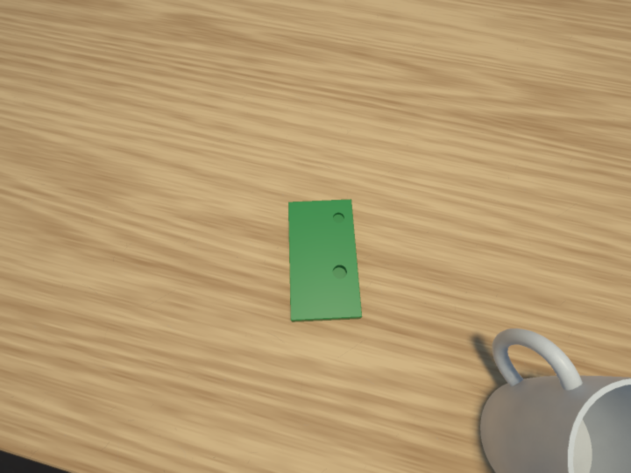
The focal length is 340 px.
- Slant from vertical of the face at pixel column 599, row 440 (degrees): 8°
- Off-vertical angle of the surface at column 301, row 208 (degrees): 90°
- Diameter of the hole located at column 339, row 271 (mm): 12 millimetres
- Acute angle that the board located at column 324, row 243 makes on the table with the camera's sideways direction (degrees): 87°
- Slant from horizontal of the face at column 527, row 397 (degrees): 88°
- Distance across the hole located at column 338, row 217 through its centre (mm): 10 millimetres
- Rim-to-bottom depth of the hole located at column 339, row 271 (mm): 9 millimetres
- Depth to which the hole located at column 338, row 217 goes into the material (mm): 4 millimetres
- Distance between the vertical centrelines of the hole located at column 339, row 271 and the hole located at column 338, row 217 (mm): 48 millimetres
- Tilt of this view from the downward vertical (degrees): 20°
